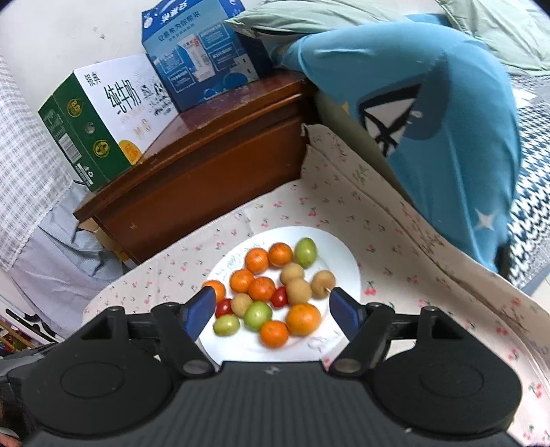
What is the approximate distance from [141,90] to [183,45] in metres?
0.15

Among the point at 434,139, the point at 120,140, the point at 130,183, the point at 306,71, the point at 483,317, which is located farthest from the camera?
the point at 130,183

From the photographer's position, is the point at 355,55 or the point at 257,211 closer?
the point at 355,55

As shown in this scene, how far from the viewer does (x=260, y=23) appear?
345 mm

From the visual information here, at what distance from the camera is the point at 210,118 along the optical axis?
1.181 ft

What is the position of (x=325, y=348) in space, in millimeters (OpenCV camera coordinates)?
(50, 109, 219)

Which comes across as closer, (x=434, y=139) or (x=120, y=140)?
(x=434, y=139)

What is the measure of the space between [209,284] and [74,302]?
0.58 metres

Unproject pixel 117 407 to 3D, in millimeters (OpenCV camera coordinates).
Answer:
(-32, 37, 37)

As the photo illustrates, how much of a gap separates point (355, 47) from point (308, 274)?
24.8 cm

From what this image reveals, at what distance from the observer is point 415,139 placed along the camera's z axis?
15.9 cm

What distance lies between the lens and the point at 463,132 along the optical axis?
11.4cm

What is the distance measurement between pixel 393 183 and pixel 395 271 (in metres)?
0.10

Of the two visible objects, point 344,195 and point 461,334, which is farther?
point 344,195

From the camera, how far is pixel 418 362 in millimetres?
52

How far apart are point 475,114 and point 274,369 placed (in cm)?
16.2

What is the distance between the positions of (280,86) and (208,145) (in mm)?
147

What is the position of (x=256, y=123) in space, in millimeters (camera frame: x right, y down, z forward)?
(-25, -168, 375)

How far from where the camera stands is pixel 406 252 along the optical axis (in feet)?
0.84

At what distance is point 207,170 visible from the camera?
41.1 cm

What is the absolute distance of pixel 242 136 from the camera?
1.264 feet

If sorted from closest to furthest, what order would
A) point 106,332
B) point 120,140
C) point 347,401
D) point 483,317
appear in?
point 347,401, point 106,332, point 483,317, point 120,140

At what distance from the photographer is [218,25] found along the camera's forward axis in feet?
1.31
